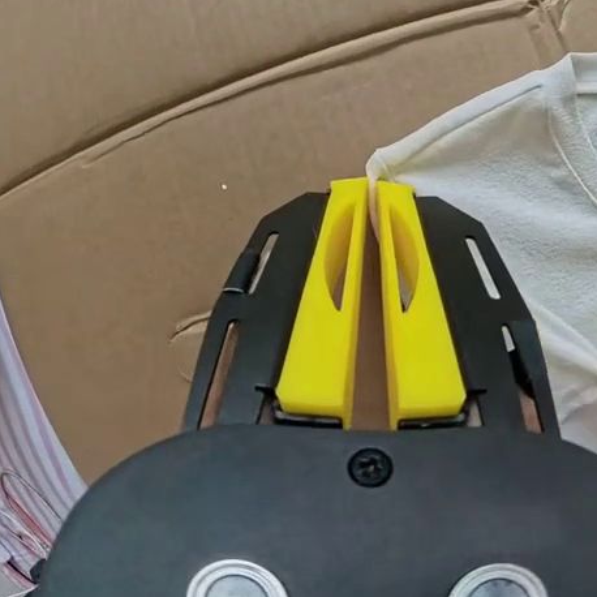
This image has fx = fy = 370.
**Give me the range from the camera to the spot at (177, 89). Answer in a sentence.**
From the viewpoint of this photo, the spot at (177, 89) is 0.26 meters away.

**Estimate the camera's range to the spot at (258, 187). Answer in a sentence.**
The spot at (258, 187) is at a depth of 0.27 meters.

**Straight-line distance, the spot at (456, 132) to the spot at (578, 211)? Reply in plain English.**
Straight-line distance, the spot at (456, 132) to the spot at (578, 211): 0.12 meters.

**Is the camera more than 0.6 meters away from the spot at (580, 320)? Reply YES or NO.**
NO.

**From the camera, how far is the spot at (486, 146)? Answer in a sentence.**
From the lens, the spot at (486, 146) is about 0.22 meters away.

